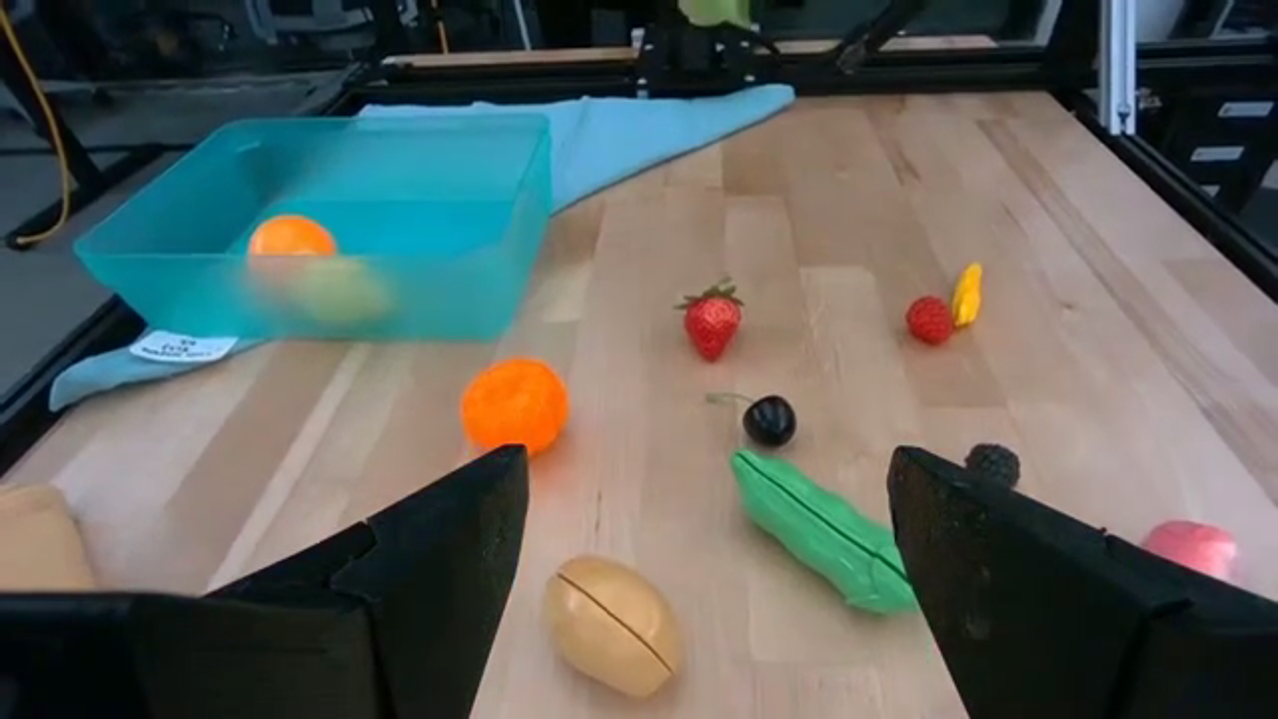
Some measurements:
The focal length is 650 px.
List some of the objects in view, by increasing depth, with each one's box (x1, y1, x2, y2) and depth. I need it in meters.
beige toy food: [543, 555, 683, 697], 0.220 m
pink toy radish: [1142, 521, 1238, 581], 0.243 m
green toy cucumber: [731, 449, 919, 613], 0.246 m
blackberry: [964, 443, 1020, 489], 0.282 m
orange fruit: [461, 358, 569, 455], 0.300 m
red strawberry: [677, 280, 743, 361], 0.357 m
red strawberry: [907, 296, 953, 346], 0.361 m
beige toy food: [294, 258, 391, 328], 0.367 m
yellow toy pepper: [951, 264, 982, 328], 0.376 m
orange fruit: [250, 216, 337, 256], 0.396 m
teal plastic bin: [76, 116, 551, 342], 0.491 m
blue towel: [50, 86, 795, 411], 0.576 m

